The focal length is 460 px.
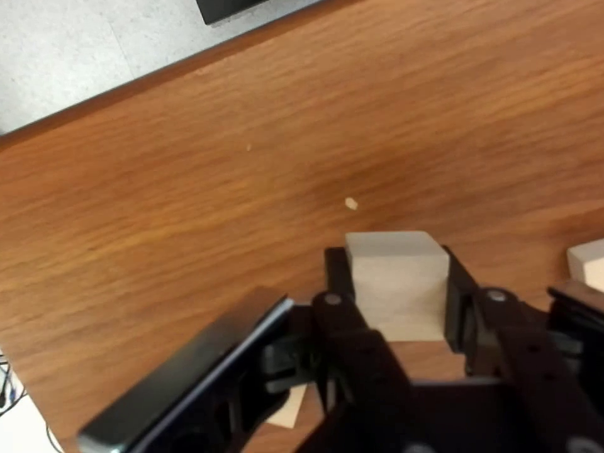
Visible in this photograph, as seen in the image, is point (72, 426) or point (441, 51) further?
point (72, 426)

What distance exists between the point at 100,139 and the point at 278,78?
79 mm

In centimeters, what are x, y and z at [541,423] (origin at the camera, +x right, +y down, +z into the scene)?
(3.9, 3.2, 7.4)

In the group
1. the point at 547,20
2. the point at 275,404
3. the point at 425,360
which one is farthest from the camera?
the point at 425,360

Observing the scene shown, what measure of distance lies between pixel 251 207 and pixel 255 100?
0.044 meters

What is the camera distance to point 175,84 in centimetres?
18.3

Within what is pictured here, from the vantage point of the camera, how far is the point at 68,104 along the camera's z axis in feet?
3.144

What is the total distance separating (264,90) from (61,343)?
0.157 meters

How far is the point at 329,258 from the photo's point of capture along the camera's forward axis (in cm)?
15.6

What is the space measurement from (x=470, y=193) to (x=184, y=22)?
33.13 inches

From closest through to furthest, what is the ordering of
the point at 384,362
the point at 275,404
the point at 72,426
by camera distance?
1. the point at 384,362
2. the point at 275,404
3. the point at 72,426

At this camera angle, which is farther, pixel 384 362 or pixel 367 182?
pixel 367 182

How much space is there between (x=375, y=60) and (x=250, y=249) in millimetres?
93

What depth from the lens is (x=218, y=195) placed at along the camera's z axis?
0.642 feet

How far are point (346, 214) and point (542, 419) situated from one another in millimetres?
125

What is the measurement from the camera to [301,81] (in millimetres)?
178

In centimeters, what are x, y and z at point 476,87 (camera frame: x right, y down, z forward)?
(6.6, -5.2, 17.2)

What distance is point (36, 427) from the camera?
1.215 m

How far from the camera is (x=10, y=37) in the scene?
930 millimetres

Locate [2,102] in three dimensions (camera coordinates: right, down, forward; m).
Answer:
(-0.621, -0.257, 0.978)

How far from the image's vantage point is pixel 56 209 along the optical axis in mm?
206

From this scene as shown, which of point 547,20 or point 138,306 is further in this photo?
point 138,306

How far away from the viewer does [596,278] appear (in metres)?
0.172
